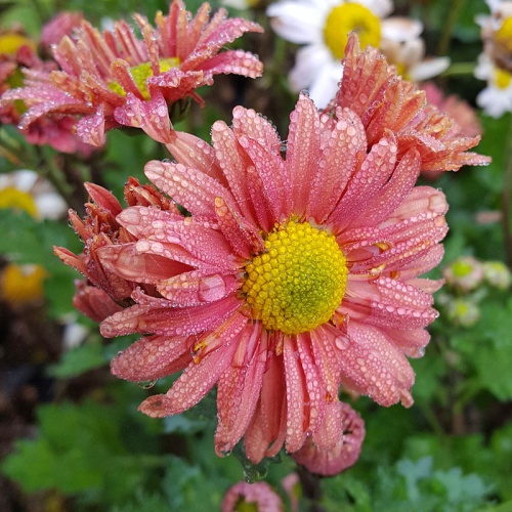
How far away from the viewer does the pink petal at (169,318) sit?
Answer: The range from the camera to the pink petal at (169,318) is 14.8cm.
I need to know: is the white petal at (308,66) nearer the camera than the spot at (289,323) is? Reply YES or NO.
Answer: NO
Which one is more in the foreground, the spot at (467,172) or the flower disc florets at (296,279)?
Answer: Looking at the spot at (467,172) and the flower disc florets at (296,279), what sits nearer the lens is the flower disc florets at (296,279).
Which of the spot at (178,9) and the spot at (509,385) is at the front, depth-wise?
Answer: For the spot at (178,9) versus the spot at (509,385), closer to the camera is the spot at (178,9).
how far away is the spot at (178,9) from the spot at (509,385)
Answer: The spot at (178,9) lies at a distance from the spot at (509,385) of about 12.6cm.
